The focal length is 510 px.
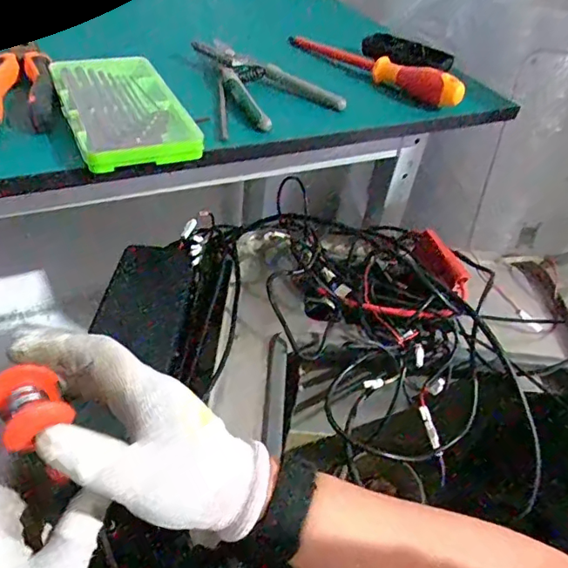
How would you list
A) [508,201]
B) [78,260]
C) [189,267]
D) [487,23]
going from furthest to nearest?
1. [78,260]
2. [508,201]
3. [487,23]
4. [189,267]

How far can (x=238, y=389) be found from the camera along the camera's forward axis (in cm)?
43.7

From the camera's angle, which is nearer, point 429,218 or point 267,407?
point 267,407

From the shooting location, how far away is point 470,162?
2.834 feet

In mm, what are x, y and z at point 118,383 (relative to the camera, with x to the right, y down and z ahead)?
(-86, 52, 264)

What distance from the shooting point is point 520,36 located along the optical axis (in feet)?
2.399

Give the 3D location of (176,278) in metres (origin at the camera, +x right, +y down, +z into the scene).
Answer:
(-0.112, -0.006, 0.531)

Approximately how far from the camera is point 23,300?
3.933 feet

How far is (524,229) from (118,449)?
853 mm

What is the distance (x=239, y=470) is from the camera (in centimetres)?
27.3

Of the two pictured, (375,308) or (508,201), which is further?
(508,201)

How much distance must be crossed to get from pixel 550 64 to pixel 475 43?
13.8 centimetres

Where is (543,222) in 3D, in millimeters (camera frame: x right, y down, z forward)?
(452, -107, 891)

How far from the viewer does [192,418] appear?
0.269 meters

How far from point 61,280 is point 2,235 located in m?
0.160

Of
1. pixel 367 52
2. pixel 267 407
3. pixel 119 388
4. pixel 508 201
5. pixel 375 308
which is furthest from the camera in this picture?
pixel 508 201

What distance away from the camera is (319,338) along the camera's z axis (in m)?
0.485

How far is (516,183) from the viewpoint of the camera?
862mm

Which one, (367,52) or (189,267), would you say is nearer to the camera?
(189,267)

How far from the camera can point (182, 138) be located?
0.425 m

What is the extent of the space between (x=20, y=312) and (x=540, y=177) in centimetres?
113.4

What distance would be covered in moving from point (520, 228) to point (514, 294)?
381mm

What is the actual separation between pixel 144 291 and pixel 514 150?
25.26 inches
